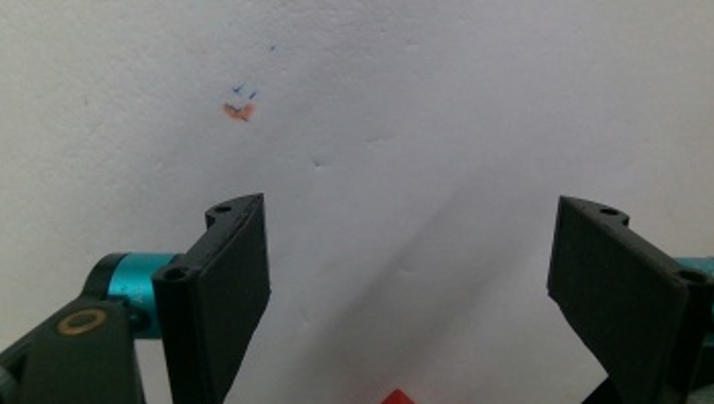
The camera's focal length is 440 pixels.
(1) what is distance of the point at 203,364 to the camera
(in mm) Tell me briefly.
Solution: Along the camera's viewing axis, the point at 203,364 is 71 mm out.
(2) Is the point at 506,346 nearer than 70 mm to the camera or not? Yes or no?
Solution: No.
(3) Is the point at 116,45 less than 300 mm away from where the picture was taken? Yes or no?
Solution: Yes.
